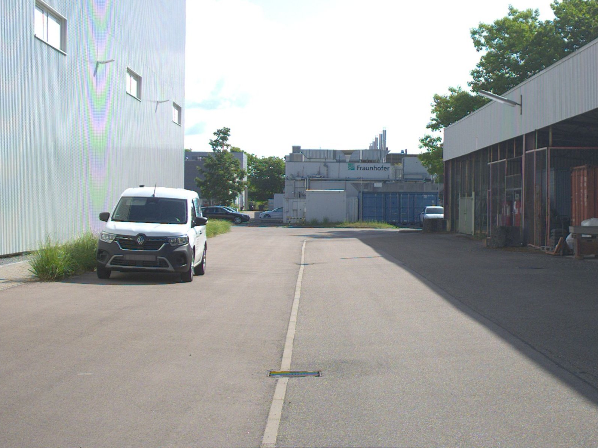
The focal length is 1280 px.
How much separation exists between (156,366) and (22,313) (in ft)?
17.0

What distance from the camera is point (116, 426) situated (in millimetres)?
8899

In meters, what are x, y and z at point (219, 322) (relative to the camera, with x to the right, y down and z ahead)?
(-1.06, 1.29, 16.95)

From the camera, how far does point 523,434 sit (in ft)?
28.0

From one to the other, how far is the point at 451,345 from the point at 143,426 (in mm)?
5754

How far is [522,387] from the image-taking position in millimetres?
10641

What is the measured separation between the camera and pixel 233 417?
9.37 metres

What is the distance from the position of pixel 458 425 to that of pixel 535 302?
10846mm

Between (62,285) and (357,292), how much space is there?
16.7 feet

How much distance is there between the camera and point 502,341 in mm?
14066

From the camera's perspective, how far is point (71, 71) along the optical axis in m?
35.8

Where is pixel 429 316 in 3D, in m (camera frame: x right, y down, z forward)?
(1.78, 1.26, 17.47)

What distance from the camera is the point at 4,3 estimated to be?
28283 millimetres

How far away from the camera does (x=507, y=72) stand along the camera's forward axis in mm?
74694

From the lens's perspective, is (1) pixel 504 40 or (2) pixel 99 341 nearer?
(2) pixel 99 341

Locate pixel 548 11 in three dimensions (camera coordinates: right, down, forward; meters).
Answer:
(15.45, -13.13, 79.21)

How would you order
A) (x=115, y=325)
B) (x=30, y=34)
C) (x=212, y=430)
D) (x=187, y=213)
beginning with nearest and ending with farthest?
1. (x=212, y=430)
2. (x=115, y=325)
3. (x=187, y=213)
4. (x=30, y=34)

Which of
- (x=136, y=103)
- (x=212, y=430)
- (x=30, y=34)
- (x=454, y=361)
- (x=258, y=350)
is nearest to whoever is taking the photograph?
(x=212, y=430)

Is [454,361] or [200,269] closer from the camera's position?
[454,361]

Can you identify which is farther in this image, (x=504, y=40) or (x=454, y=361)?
(x=504, y=40)

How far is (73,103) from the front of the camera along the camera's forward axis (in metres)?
36.0

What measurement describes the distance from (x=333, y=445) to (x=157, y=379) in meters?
3.28

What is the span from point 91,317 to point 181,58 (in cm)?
4736
